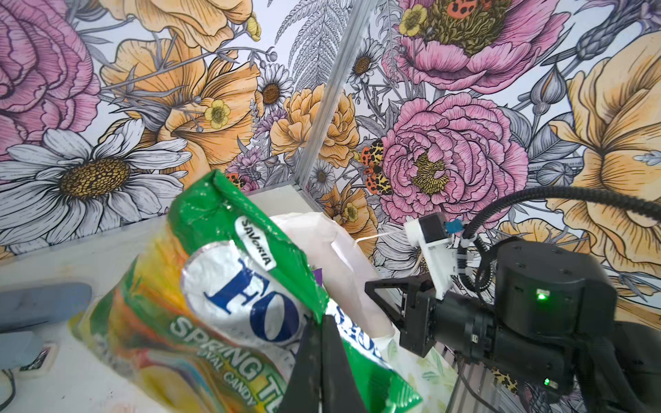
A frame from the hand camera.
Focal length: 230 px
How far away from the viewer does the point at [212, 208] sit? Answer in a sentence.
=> The camera is separated from the point at [212, 208] by 0.092 m.
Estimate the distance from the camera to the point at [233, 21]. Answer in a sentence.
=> Along the camera's viewing axis, the point at [233, 21] is 0.440 m out.
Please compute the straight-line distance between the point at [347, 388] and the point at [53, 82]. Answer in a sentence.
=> As the crow flies, the point at [347, 388] to the point at [53, 82] is 0.520 m.
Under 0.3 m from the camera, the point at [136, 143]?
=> No.
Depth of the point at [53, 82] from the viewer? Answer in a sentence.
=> The range from the camera to the point at [53, 82] is 0.333 m.
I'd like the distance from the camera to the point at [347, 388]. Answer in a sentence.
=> The camera sees the point at [347, 388] at a depth of 0.062 m.
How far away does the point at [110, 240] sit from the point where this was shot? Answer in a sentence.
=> The point at [110, 240] has a depth from the camera of 0.498 m.
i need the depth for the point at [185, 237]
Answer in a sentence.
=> The z-distance from the camera to the point at [185, 237] is 0.089 m.
